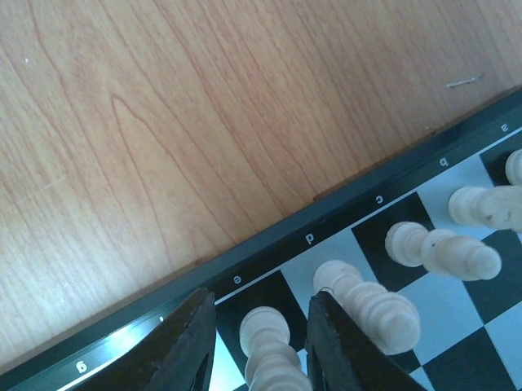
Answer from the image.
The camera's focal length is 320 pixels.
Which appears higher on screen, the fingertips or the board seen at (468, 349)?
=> the fingertips
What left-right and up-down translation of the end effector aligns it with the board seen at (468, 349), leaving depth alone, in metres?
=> right 0.084m / down 0.042m
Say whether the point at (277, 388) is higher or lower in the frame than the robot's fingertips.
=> lower
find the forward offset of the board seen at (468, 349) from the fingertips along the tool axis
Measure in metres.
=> 0.020m
